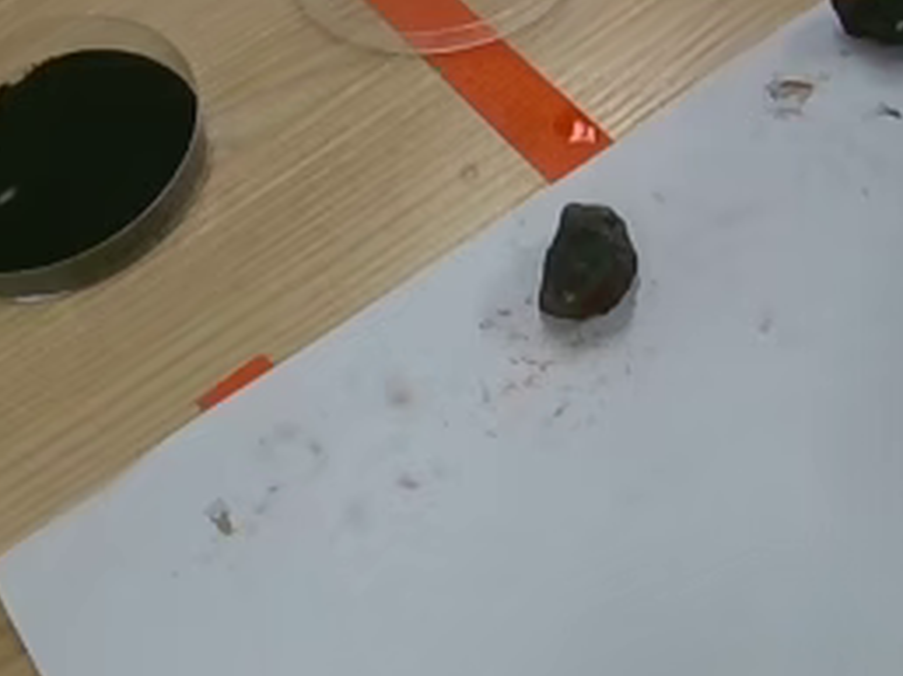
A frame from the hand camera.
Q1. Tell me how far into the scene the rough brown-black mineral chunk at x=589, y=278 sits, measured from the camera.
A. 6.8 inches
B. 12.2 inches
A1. B.

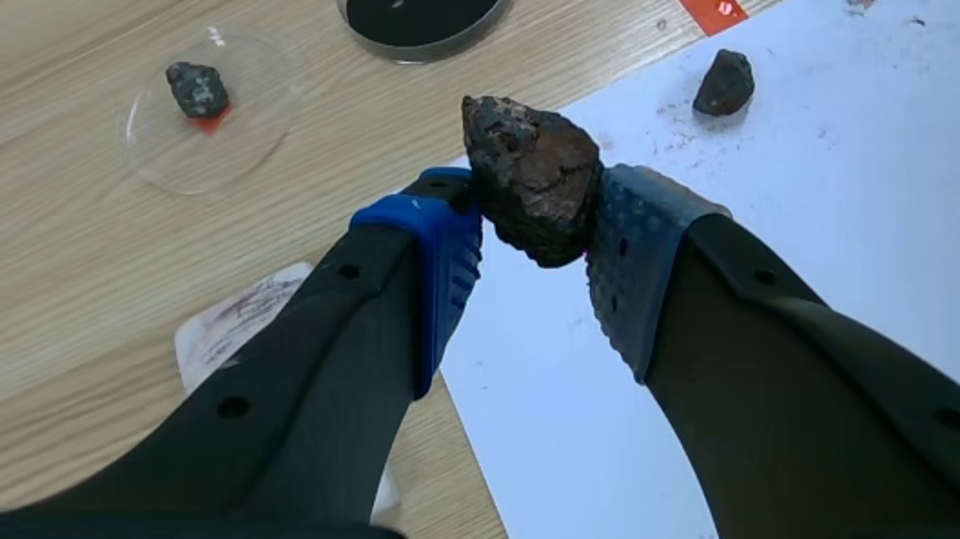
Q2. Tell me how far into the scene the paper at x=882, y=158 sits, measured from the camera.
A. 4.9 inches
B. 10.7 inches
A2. B.

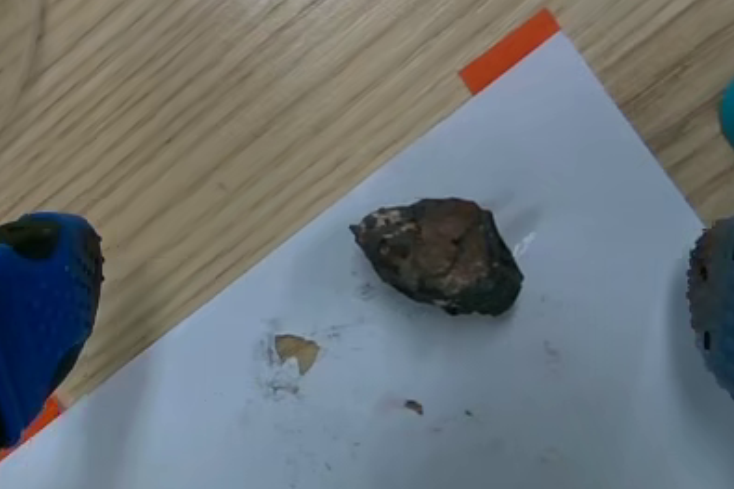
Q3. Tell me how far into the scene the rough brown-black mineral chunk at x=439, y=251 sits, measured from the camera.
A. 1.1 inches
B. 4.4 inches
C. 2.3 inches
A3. B.

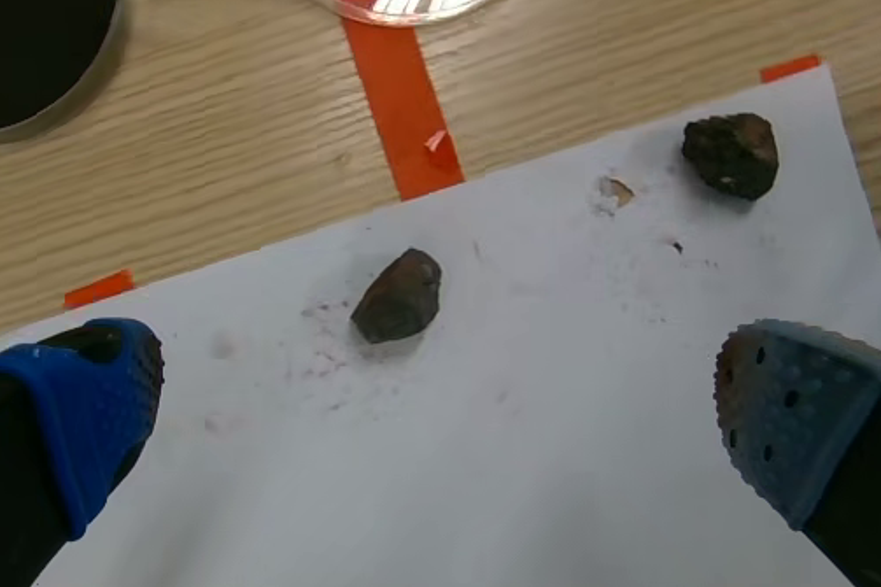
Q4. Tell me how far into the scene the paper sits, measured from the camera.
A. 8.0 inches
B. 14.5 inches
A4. A.

